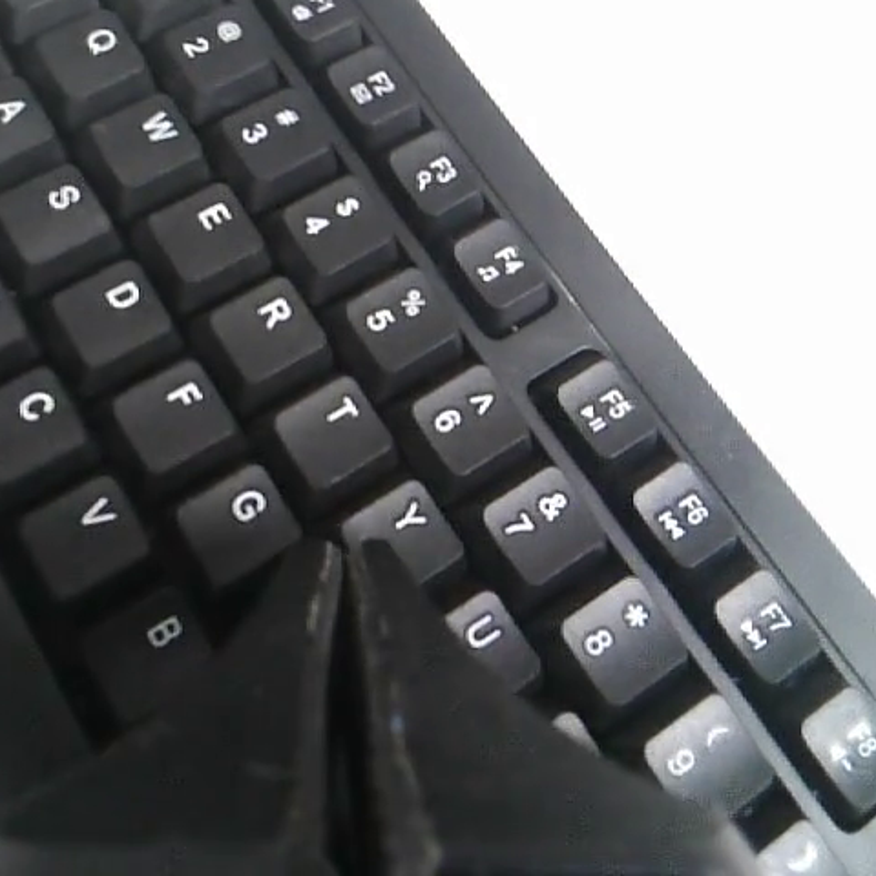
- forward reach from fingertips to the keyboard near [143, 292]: 3 cm.
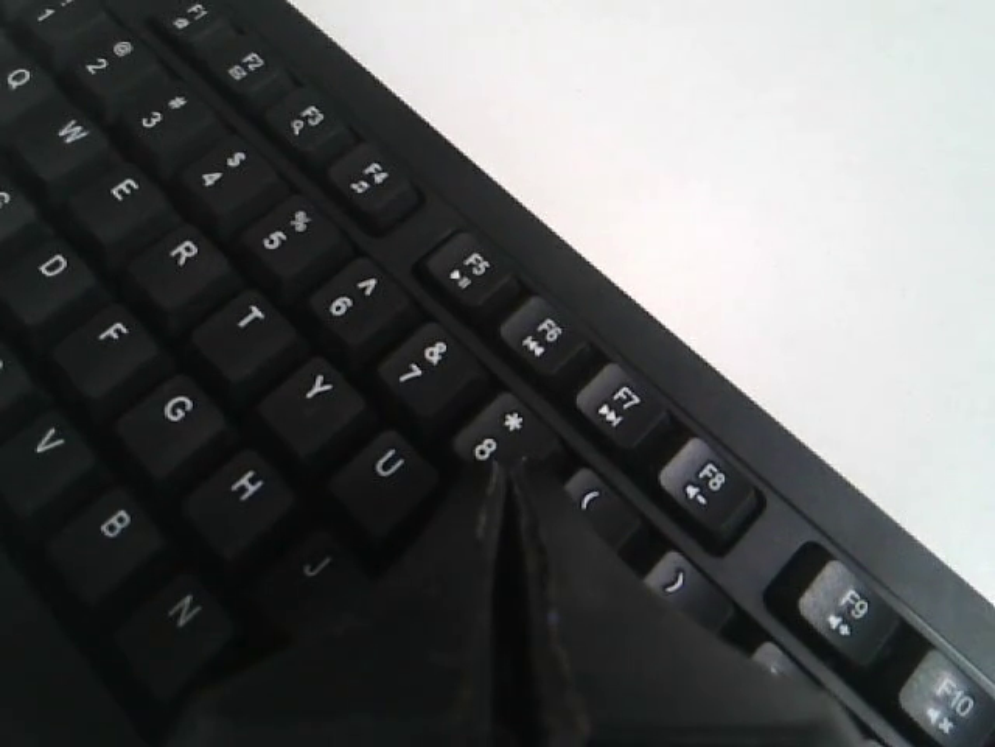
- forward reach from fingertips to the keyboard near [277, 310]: 3 cm.
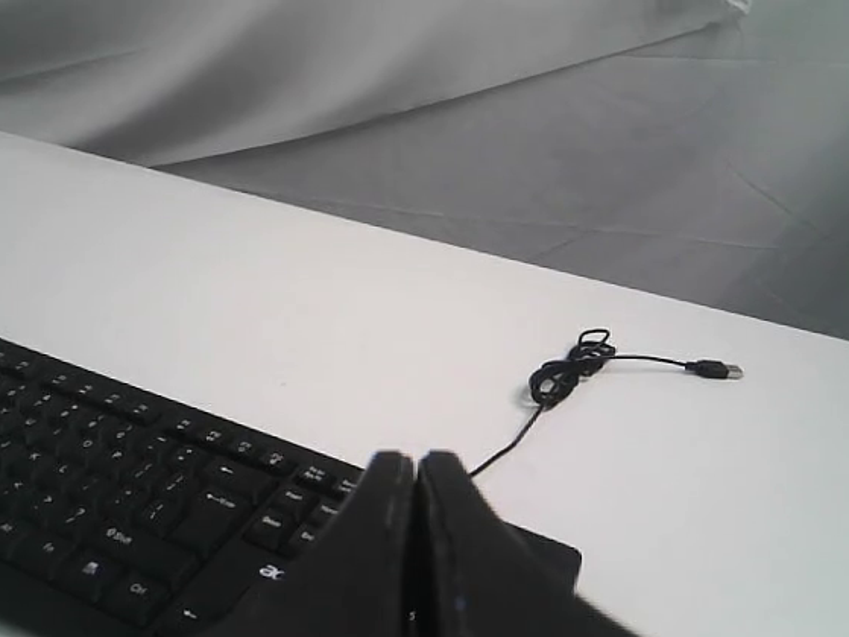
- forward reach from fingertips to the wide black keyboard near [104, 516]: 19 cm.
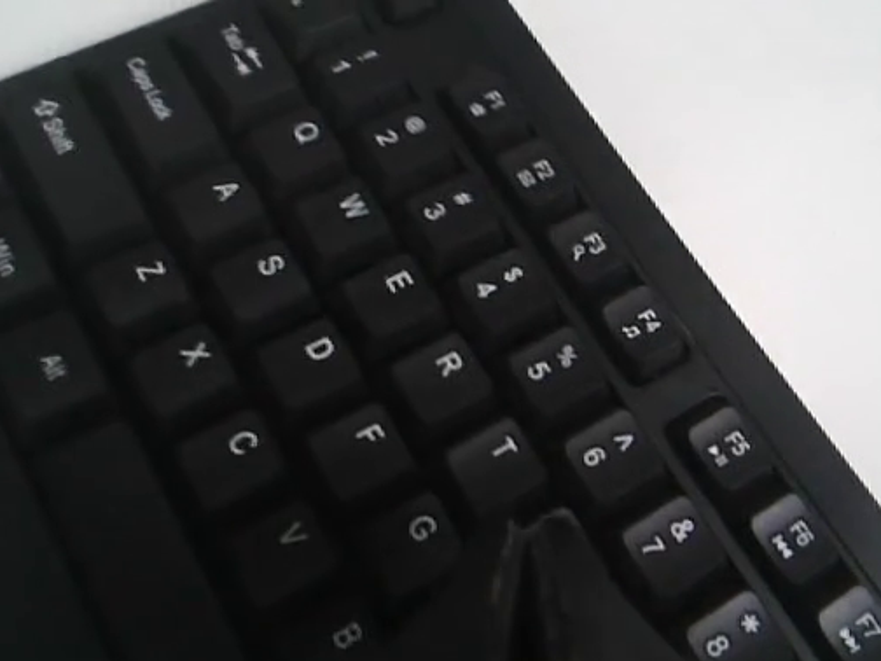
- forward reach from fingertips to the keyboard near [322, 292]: 6 cm.
